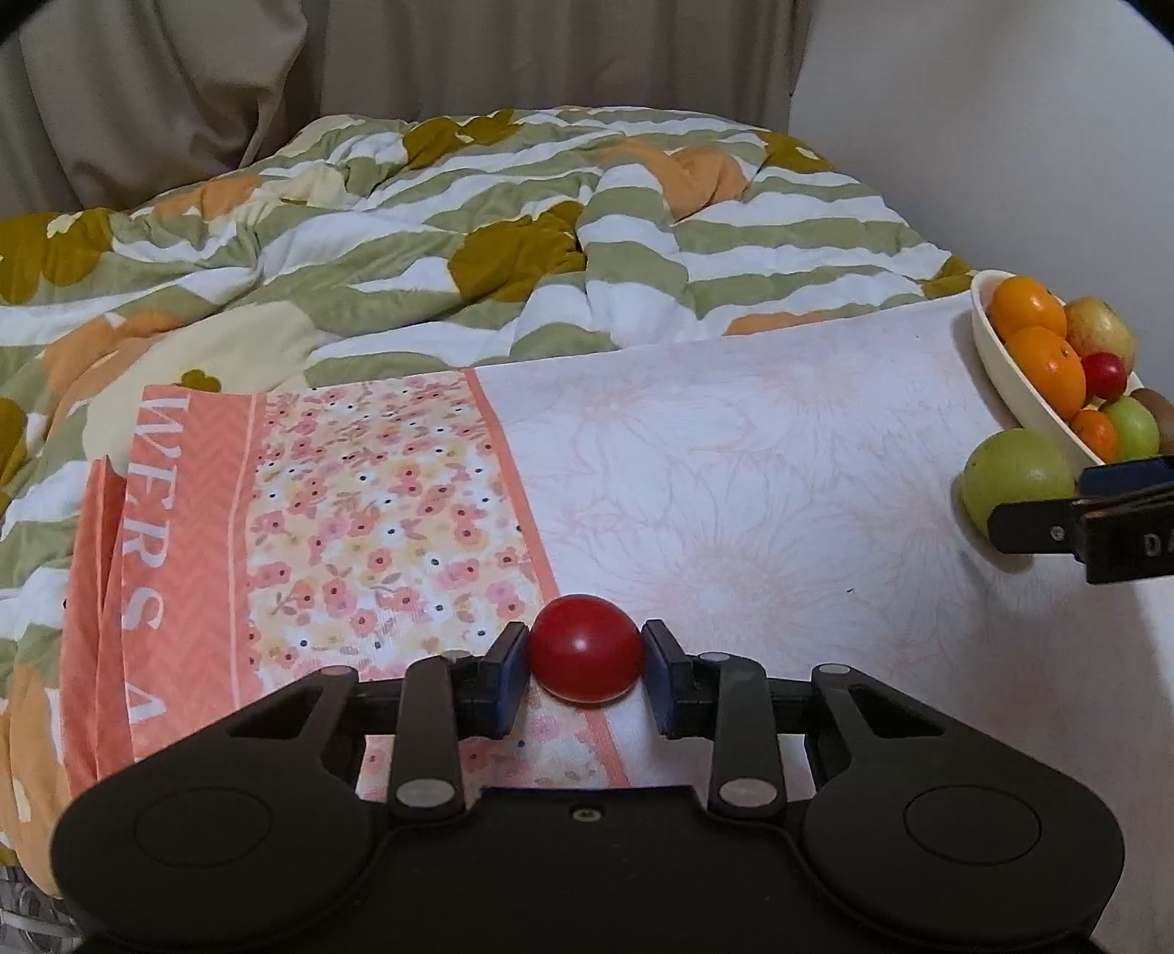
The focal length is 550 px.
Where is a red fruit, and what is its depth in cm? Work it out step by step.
Location: (585, 643)
Edges: (585, 595), (585, 704)
Span in the image = 704 - 595 = 109 px
True span ~ 3.0 cm
Distance = focal length * true span / span in the image = 550 * 3.0 / 109 = 15.1 cm
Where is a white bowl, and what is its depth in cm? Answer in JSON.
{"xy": [1017, 392], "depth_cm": 22.1}
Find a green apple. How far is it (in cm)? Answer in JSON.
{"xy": [1017, 465], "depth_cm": 17.0}
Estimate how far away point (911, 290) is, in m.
0.530
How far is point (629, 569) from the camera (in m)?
0.184
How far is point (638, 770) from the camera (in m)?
0.149
